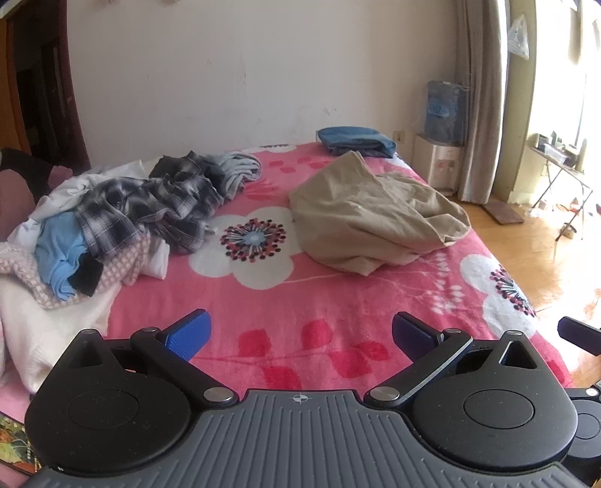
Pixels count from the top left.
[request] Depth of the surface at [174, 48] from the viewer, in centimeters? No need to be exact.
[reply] Approximately 121 centimeters.
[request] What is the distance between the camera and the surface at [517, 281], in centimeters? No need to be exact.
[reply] Approximately 105 centimeters.
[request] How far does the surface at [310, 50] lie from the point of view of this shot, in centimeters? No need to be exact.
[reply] Approximately 132 centimeters.
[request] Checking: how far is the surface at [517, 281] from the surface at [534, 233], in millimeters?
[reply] Approximately 561 millimeters.
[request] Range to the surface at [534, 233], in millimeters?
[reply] Approximately 1319 millimeters.
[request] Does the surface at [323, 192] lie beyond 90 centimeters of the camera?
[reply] No.
